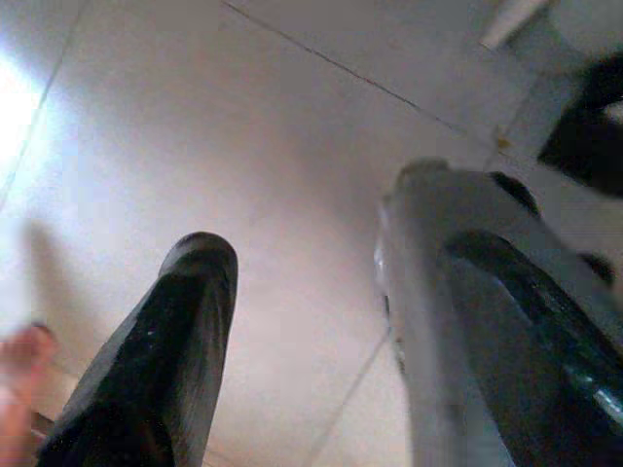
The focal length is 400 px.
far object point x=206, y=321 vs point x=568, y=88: point x=568, y=88
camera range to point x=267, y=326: 54.1 cm
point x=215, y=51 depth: 49.5 cm
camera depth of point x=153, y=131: 51.7 cm
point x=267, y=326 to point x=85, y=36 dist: 44.7 cm
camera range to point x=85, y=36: 50.8 cm
